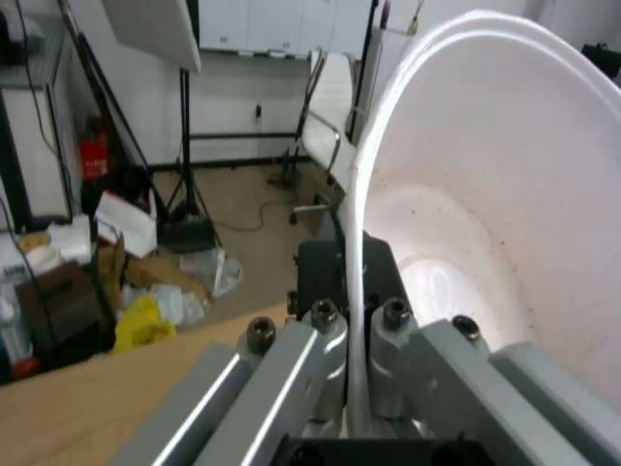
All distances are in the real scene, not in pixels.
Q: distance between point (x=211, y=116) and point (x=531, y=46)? About 2.82 m, straight-line.
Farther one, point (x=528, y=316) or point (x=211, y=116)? Point (x=211, y=116), by depth.
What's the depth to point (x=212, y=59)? Point (x=212, y=59) sits about 2.55 m away.
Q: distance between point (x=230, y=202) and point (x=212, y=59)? They're about 0.89 m apart.
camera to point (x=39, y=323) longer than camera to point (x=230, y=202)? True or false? False
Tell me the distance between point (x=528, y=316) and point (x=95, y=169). Close to 2.49 m.
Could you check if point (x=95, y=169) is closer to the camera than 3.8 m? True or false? True
